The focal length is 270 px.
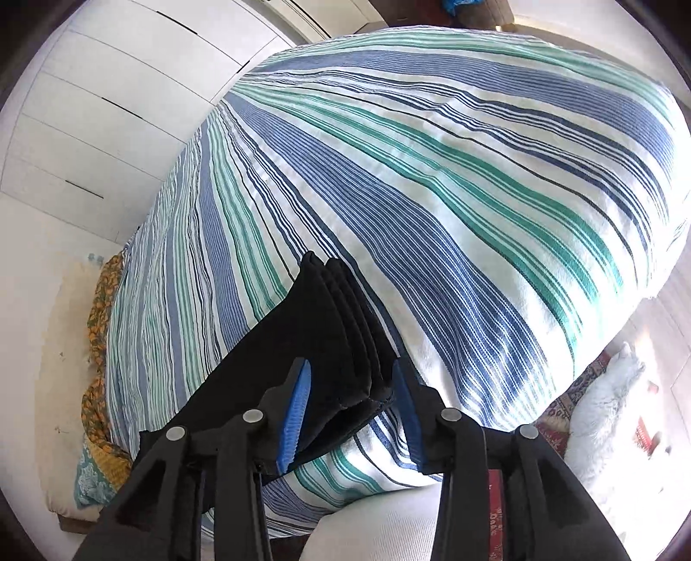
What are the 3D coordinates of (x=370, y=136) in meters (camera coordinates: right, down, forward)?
(0.022, -0.166, 0.238)

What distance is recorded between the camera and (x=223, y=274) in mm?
347

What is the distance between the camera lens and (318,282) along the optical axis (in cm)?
18.6

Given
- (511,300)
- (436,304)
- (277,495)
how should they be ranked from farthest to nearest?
(277,495)
(436,304)
(511,300)

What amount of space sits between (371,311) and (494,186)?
0.381 feet

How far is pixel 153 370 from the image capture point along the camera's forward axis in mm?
496

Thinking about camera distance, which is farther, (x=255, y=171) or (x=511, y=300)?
(x=255, y=171)

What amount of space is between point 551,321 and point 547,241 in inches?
1.65

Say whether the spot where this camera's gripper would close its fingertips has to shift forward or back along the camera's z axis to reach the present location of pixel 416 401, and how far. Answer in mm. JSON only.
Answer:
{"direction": "back", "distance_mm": 42}

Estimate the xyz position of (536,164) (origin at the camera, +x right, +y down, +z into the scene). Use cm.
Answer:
(12.0, -8.5, 12.4)

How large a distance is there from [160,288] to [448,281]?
2.272ft

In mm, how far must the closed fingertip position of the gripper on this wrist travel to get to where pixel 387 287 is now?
63

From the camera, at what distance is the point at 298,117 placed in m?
0.352

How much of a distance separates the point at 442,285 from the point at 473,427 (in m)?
0.090

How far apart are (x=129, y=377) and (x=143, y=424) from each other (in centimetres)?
23.7

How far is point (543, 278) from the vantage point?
0.108 metres

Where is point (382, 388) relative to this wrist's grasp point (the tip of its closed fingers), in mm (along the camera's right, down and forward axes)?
(17, 12, 6)

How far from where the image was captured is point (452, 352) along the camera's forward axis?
129 millimetres

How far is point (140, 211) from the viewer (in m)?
1.805

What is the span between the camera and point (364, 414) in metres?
0.137

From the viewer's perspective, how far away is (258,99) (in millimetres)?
568

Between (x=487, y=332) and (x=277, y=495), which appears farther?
(x=277, y=495)

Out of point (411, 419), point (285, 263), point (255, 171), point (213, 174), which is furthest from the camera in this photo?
point (213, 174)

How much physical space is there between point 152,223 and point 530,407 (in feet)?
4.936

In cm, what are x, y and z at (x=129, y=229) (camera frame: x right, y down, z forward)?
(-211.5, -64.7, 184.2)

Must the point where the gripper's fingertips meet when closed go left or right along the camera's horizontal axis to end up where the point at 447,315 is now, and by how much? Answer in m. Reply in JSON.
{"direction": "right", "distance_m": 0.052}

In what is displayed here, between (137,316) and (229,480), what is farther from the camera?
(137,316)
